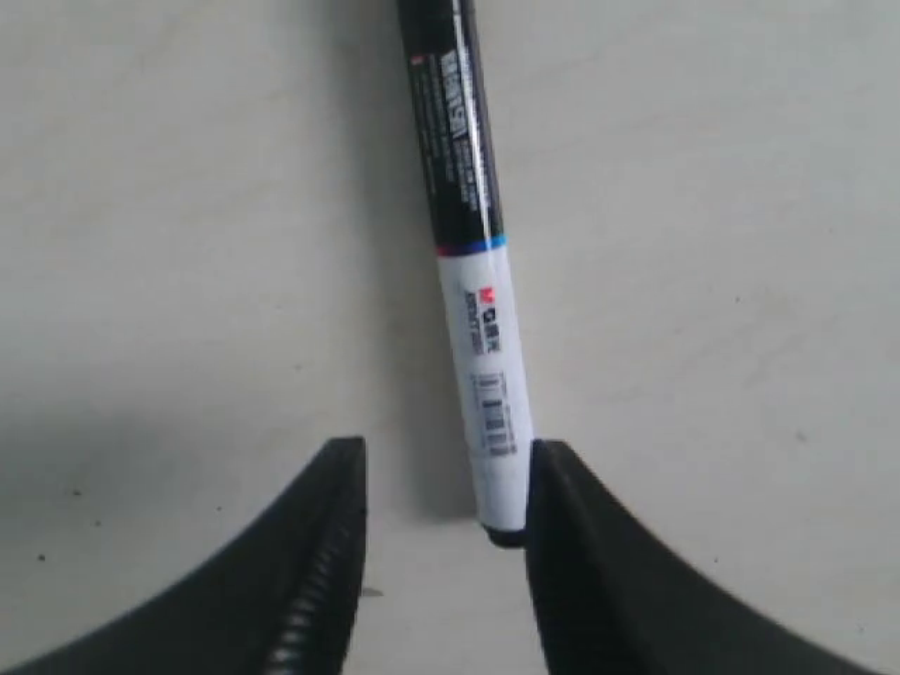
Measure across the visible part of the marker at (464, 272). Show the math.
True size ≈ 1.5 cm
Opposite edges: (439, 276), (509, 266)
Apparent size = √((509 - 439)² + (276 - 266)²) = 71 px
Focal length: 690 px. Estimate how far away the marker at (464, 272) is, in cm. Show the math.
Depth = focal length × true size / apparent size = 690 × 1.5 / 71 = 14.6 cm
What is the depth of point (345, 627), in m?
0.11
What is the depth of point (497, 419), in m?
0.15
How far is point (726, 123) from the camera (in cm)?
14.7
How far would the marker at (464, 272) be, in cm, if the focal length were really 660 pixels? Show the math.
Depth = focal length × true size / apparent size = 660 × 1.5 / 71 = 13.9 cm
